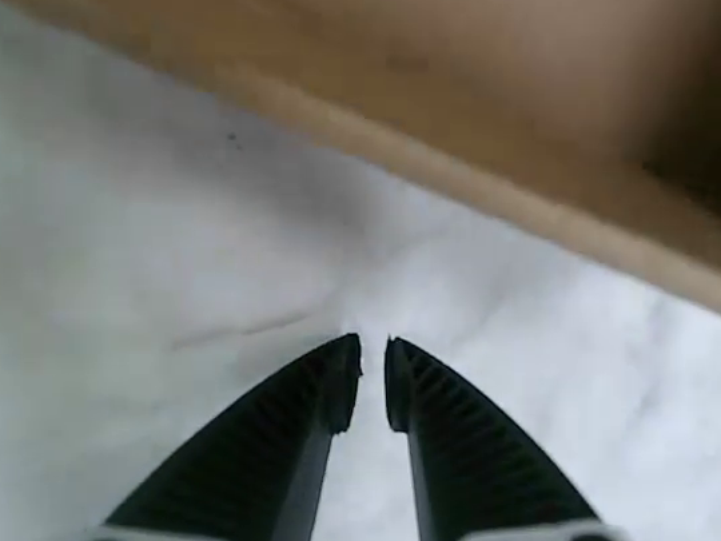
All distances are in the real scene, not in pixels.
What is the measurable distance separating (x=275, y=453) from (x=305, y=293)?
0.041 metres

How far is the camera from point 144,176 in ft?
0.413

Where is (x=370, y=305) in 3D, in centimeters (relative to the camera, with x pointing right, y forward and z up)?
(0.2, 13.2, -0.8)

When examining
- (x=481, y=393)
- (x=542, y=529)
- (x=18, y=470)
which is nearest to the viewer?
(x=542, y=529)

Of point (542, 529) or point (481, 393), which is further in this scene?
point (481, 393)

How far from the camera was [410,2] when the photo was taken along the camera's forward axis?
0.113 m

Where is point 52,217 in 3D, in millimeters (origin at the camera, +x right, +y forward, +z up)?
(-64, 131, 11)

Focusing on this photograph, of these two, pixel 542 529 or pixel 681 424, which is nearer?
pixel 542 529

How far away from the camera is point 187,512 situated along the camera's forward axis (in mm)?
86

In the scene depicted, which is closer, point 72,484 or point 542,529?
point 542,529

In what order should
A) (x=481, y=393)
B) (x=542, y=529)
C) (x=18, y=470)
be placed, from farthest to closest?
(x=18, y=470), (x=481, y=393), (x=542, y=529)

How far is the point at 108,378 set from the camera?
0.146 m

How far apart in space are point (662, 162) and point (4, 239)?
138mm

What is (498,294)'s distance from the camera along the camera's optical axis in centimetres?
12.8

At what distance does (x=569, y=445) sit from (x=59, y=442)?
0.126 meters

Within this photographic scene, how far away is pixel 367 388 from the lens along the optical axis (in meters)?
0.141

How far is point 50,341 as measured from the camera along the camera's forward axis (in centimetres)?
14.3

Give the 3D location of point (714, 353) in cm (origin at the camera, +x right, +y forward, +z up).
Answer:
(7.8, 12.7, -1.8)

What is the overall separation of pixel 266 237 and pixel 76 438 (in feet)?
0.245

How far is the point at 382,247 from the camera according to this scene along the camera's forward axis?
12.7 cm

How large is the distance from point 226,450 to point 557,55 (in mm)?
93

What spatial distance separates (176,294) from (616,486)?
11.5cm

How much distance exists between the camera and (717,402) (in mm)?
132
